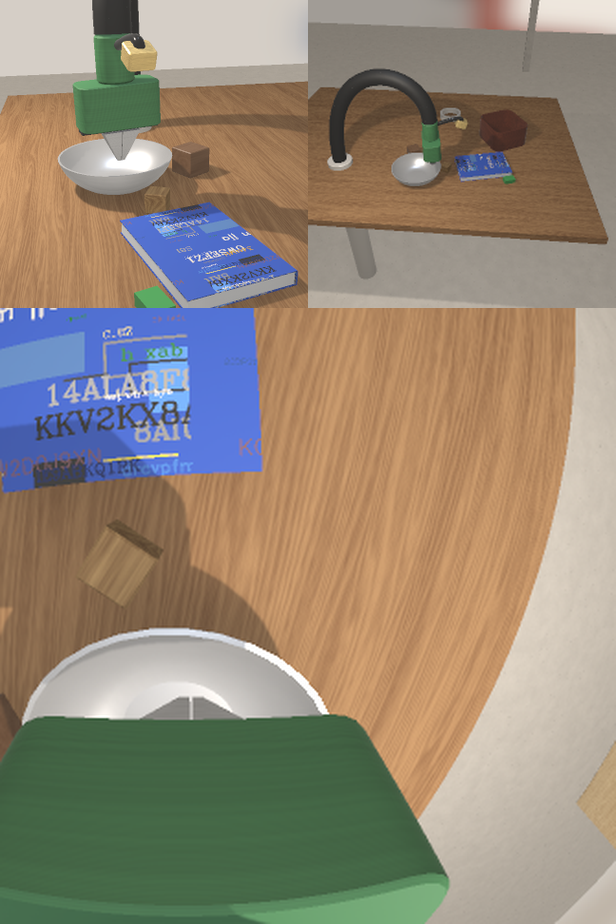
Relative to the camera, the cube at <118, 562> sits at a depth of 7 inches.
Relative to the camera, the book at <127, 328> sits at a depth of 6 inches.
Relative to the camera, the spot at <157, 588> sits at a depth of 8 inches.
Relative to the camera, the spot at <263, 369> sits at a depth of 7 inches.
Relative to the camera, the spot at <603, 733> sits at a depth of 65 inches.
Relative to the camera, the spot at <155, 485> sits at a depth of 7 inches.
